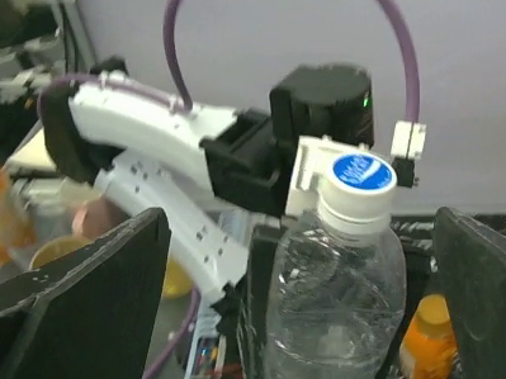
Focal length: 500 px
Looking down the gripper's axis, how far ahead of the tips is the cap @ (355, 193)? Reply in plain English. Along the gripper's pointing direction, the cap @ (355, 193) lies ahead of the fingertips by 2.7 centimeters.
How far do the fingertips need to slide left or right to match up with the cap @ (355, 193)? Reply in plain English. Relative to the jaws, the side-to-side position of the cap @ (355, 193) is 2.2 centimeters to the right.
